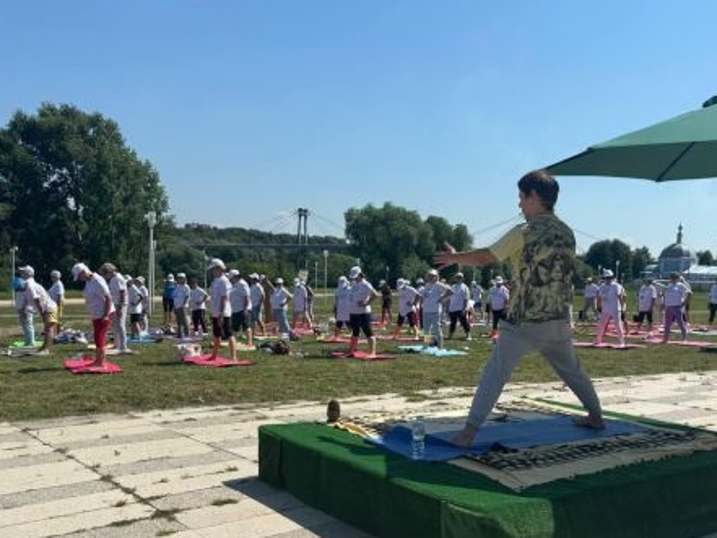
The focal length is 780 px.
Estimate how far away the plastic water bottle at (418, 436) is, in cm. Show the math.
Edges: (417, 419), (418, 459)
True span ≈ 26.4 cm
Apparent span = √((418 - 417)² + (459 - 419)²) = 40 px
Depth = focal length · true span / apparent span = 780 · 26.4 / 40 = 514.8 cm
